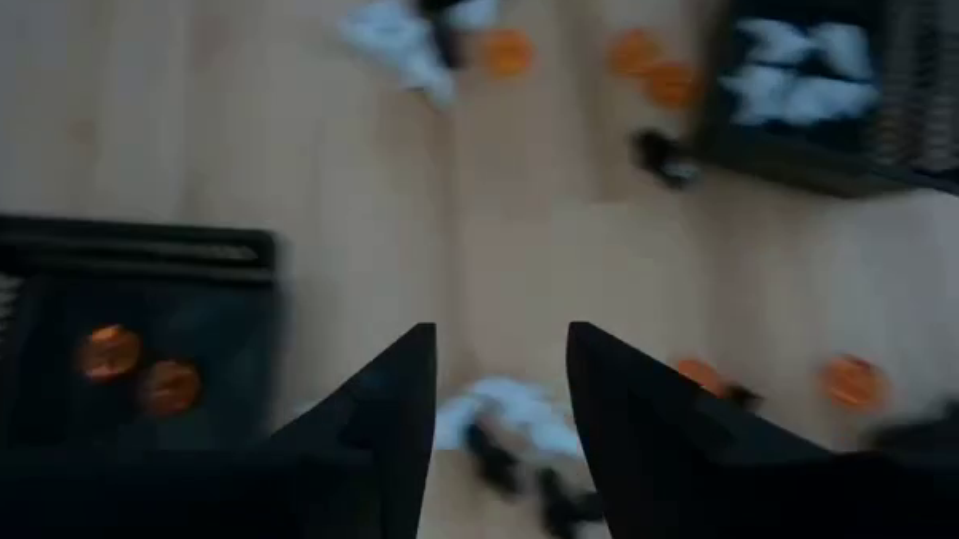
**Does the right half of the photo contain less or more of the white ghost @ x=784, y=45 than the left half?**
more

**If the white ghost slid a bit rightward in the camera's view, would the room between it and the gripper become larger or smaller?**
larger

